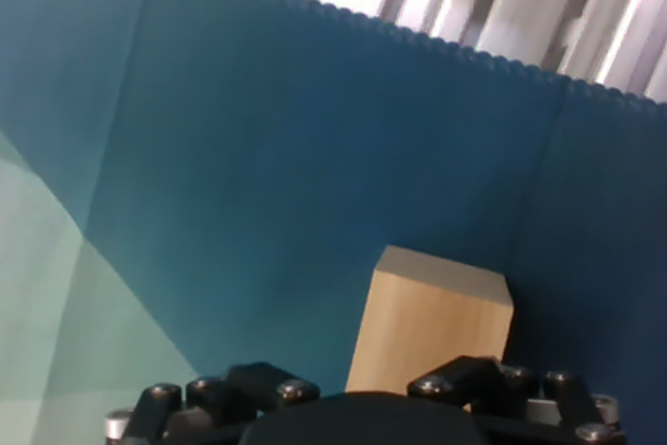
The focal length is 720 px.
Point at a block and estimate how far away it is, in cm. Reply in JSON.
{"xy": [440, 303], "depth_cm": 29.9}
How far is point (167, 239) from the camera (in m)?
0.37
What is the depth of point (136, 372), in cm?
37.7
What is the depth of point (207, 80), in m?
0.36
